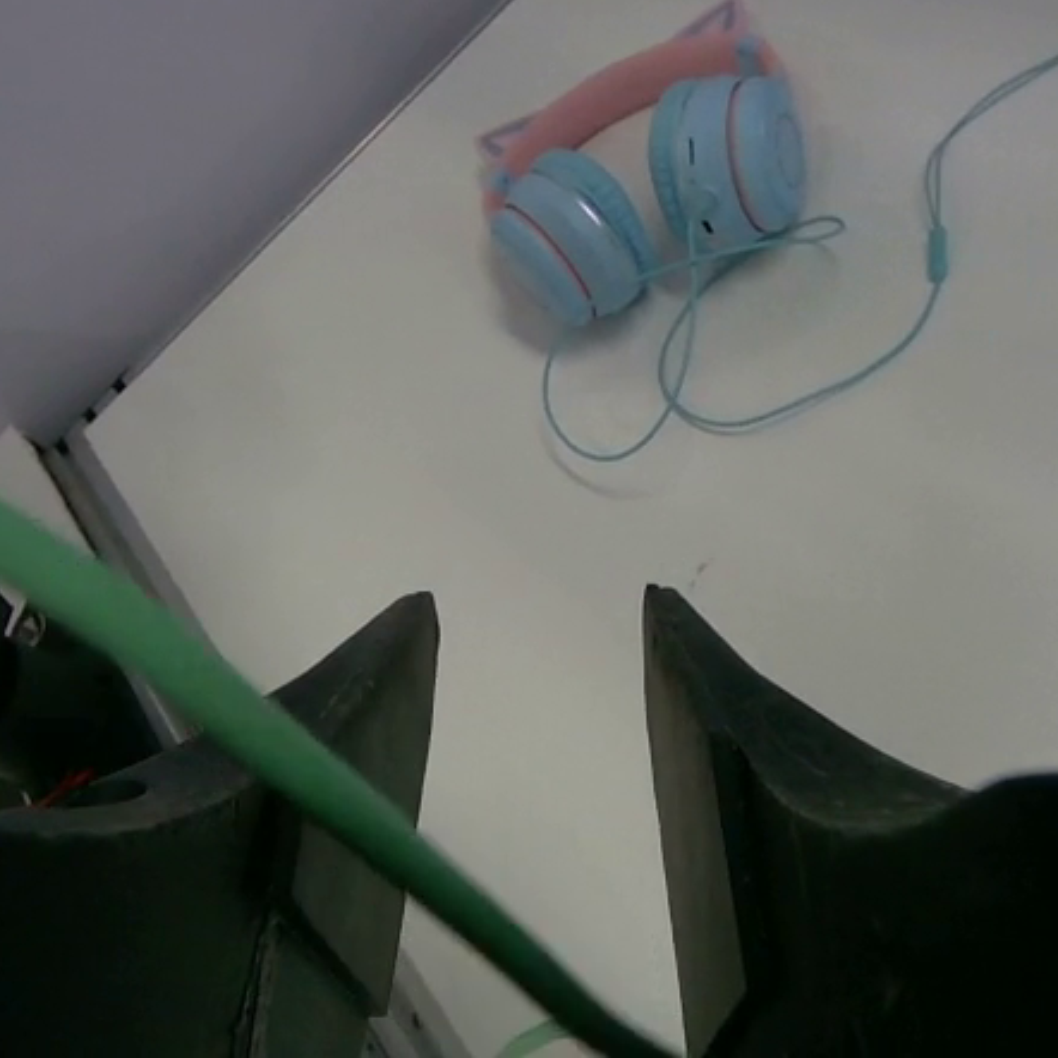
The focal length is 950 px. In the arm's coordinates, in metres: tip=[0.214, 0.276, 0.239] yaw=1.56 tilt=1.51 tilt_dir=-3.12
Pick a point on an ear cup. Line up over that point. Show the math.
Ear cup: at (671, 106)
Where the gripper would land: (832, 901)
Offset right in the picture ~ 0.002 m
Offset up in the picture ~ 0.312 m
Picture right, in the arm's axes = (cos(yaw), sin(yaw)) = (cos(1.56), sin(1.56)) = (0.011, 1.000)
Picture up, in the arm's axes = (-sin(yaw), cos(yaw)) = (-1.000, 0.011)
Move = offset right * picture right + offset up * picture up = 0.002 * (0.011, 1.000) + 0.312 * (-1.000, 0.011) = (-0.312, 0.005) m
Goal = tip + move = (0.214, 0.276) + (-0.312, 0.005) = (-0.098, 0.281) m
Length of the move = sqrt((-0.312)**2 + 0.005**2) = 0.312 m
Lined up to begin with (within 0.02 m)? 0.312 >= 0.02, so no
